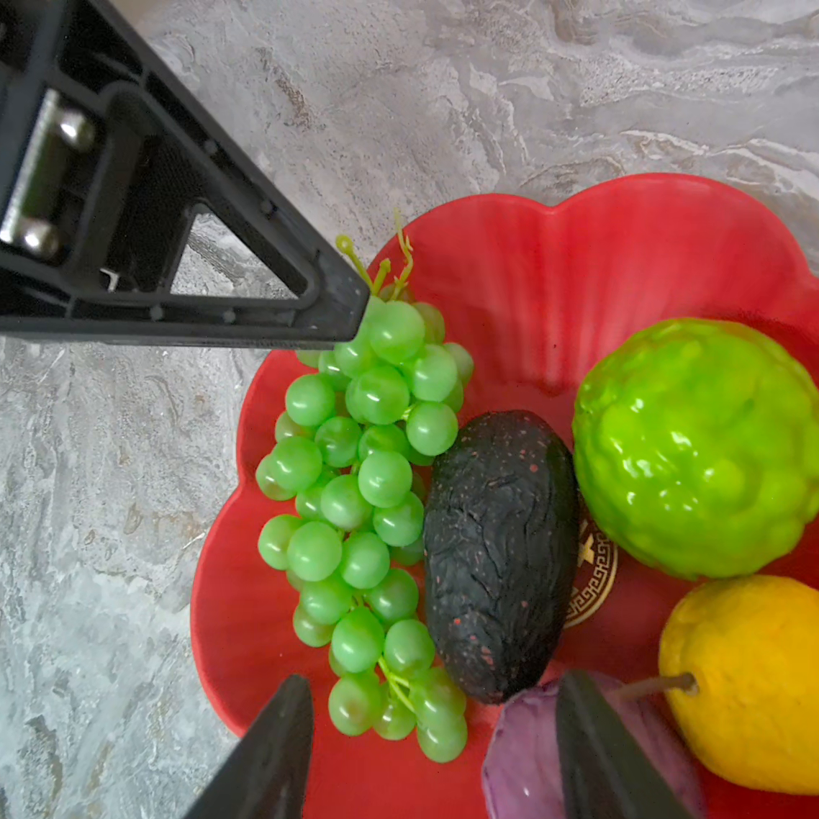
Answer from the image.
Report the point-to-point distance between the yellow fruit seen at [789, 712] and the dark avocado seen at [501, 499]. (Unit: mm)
82 mm

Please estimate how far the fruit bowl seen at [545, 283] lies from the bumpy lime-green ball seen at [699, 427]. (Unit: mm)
102 mm

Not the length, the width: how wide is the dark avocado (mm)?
47 mm

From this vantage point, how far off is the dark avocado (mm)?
149 mm

